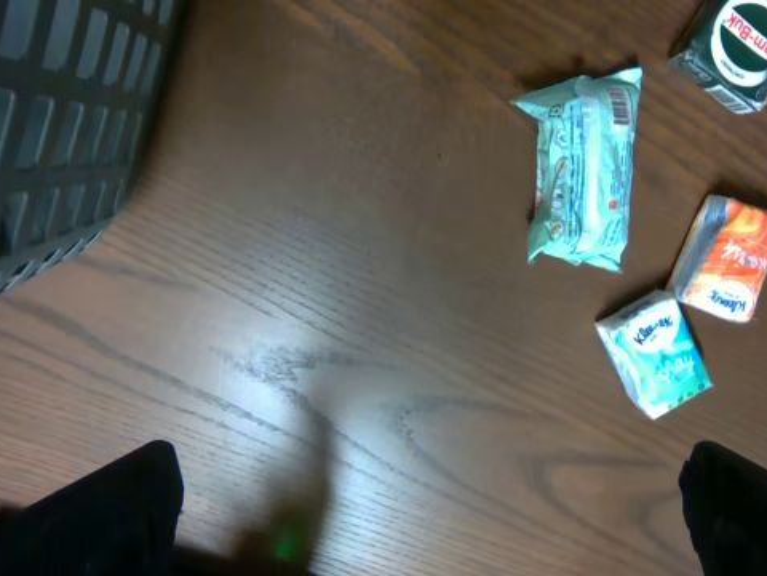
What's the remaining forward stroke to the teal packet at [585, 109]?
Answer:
24.5 cm
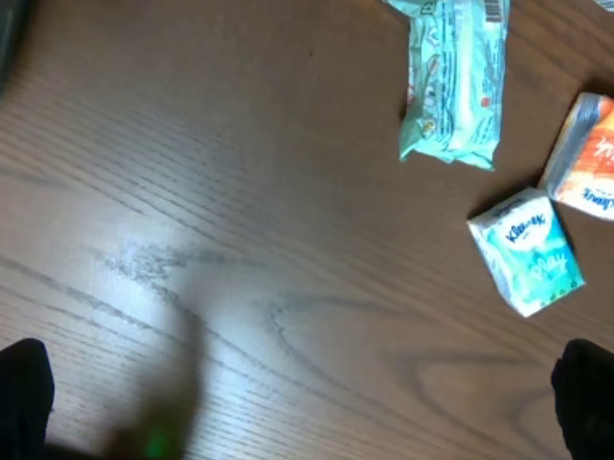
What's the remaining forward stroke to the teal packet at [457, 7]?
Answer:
24.5 cm
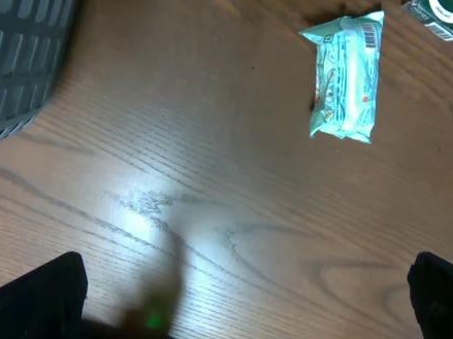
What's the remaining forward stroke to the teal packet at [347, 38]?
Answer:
24.4 cm
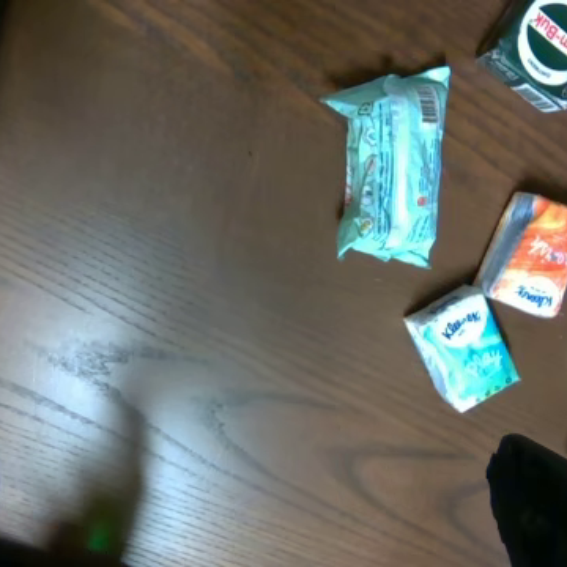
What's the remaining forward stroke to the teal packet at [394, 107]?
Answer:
24.5 cm
